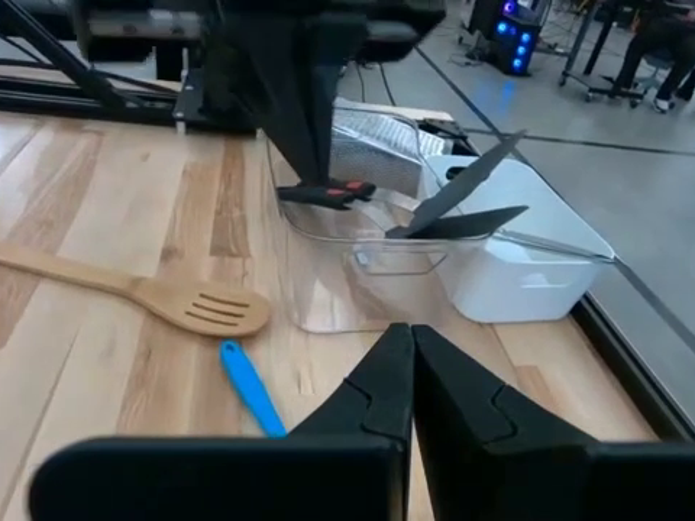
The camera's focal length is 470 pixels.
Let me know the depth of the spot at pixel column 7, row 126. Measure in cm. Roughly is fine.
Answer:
59
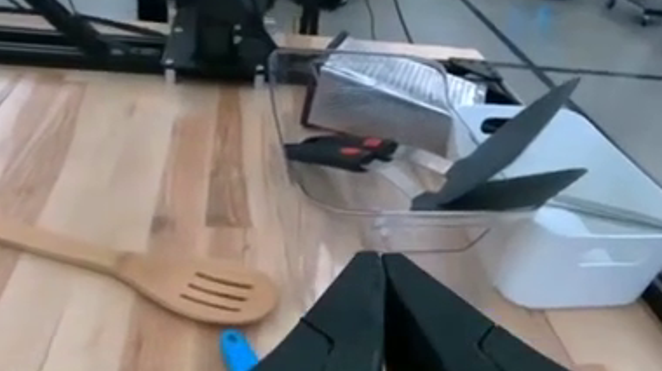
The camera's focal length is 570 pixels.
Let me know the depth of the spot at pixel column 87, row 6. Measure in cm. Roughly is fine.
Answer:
86
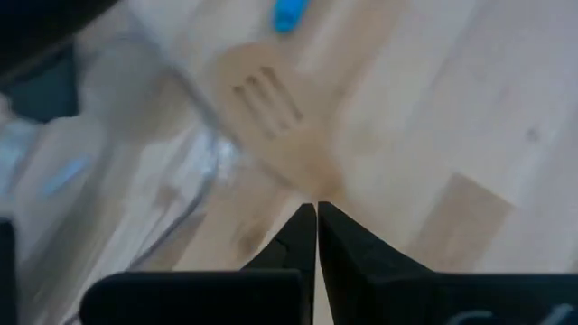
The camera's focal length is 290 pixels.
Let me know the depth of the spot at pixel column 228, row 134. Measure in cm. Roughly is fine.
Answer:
21
